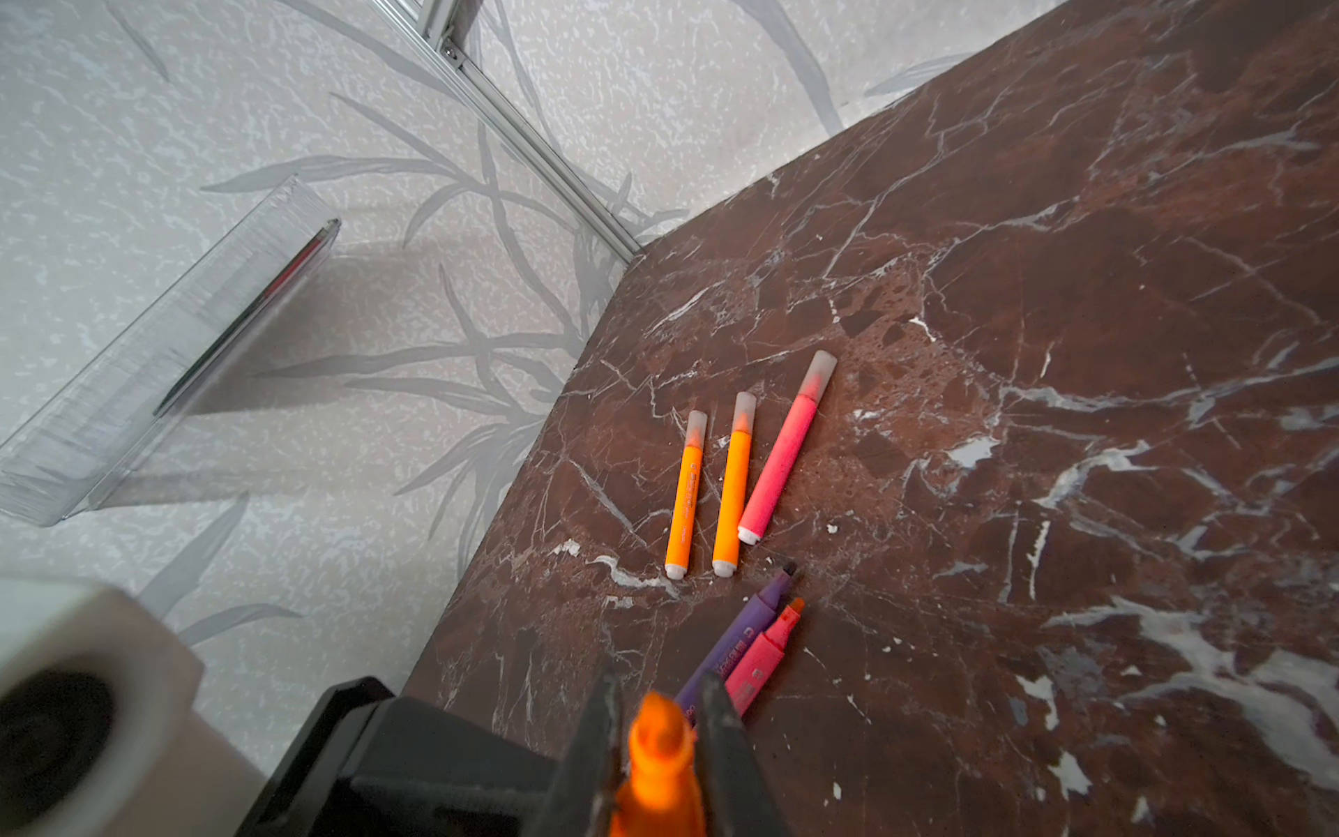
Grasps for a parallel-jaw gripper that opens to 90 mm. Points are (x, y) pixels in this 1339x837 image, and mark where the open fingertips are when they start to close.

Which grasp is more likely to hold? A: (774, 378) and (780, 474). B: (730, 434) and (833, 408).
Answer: B

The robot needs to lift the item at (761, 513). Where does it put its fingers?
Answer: [[720, 465], [831, 435]]

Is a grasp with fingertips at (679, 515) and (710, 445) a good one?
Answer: No

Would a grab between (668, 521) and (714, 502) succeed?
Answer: Yes

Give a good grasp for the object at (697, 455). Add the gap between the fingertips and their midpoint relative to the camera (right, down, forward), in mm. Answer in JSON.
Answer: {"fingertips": [[668, 491], [725, 467]], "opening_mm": 58, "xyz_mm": [34, 42, 367]}

